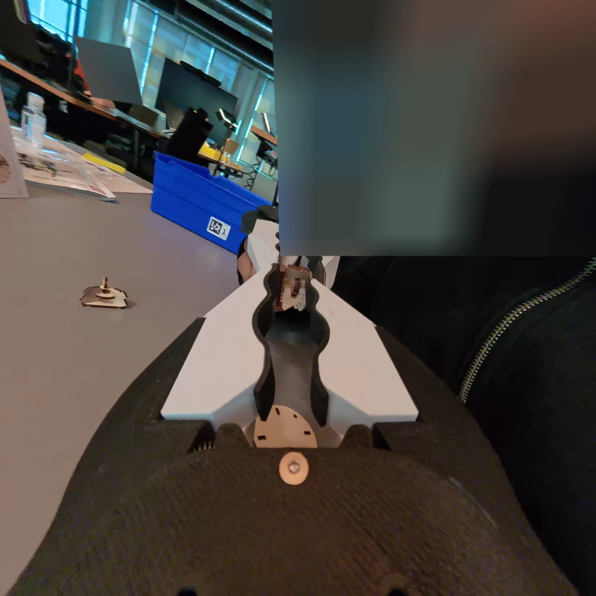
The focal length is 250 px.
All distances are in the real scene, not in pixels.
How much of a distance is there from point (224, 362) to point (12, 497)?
117 millimetres

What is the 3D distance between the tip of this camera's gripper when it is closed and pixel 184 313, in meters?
0.16

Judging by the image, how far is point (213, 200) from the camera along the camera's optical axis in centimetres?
44.6

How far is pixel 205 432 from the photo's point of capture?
0.06 metres

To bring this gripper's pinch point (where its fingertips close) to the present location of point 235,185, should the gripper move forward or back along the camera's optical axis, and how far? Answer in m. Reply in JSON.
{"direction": "forward", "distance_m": 0.471}

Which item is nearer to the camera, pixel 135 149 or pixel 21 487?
pixel 21 487

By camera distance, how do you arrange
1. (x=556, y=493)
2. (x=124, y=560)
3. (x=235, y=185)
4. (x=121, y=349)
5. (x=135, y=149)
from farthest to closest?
1. (x=135, y=149)
2. (x=235, y=185)
3. (x=121, y=349)
4. (x=556, y=493)
5. (x=124, y=560)

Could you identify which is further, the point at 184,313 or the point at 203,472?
the point at 184,313

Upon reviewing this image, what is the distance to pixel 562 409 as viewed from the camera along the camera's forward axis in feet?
0.47

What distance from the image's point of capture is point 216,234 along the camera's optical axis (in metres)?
0.48

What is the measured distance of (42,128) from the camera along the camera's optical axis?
46.9 cm

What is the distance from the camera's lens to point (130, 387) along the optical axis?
2.79 inches

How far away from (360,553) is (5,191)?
0.45 m

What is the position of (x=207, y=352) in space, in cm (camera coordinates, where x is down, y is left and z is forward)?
(1.8, 3.0, 8.1)

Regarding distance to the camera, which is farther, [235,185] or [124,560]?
[235,185]

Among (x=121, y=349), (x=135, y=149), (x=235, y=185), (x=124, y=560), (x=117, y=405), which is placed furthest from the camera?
(x=135, y=149)

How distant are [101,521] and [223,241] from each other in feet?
1.55

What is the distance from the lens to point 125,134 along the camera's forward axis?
2.06m

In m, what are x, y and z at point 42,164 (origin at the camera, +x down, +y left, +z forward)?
(-0.211, 0.404, 0.395)

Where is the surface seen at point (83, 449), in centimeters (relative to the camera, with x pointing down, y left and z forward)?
(7.7, 10.9, 12.8)

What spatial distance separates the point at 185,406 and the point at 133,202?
0.53 metres

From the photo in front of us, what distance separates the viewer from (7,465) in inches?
4.36

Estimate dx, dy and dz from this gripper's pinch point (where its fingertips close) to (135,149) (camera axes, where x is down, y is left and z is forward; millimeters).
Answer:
(-1146, 1264, 1797)

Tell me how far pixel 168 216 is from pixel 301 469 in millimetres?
525

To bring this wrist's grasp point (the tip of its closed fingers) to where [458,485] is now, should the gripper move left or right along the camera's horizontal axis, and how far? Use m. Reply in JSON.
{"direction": "right", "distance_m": 0.033}

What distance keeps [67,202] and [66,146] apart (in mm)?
387

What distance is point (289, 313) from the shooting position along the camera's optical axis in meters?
0.36
